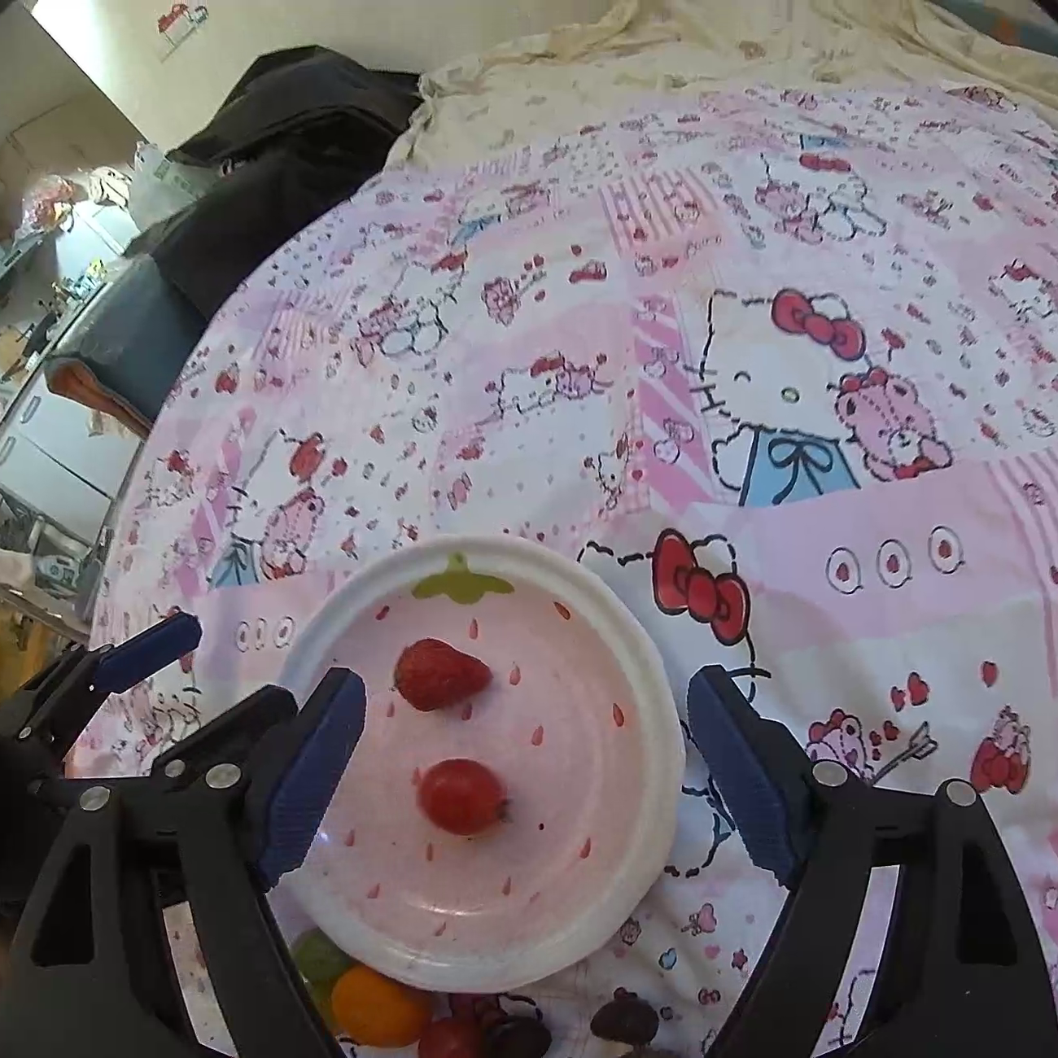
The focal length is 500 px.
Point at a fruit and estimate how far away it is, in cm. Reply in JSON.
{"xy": [435, 677], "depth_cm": 20.2}
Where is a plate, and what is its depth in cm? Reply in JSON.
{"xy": [575, 721], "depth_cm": 19.0}
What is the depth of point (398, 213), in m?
0.496
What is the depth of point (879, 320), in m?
0.188
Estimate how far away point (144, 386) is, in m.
0.401
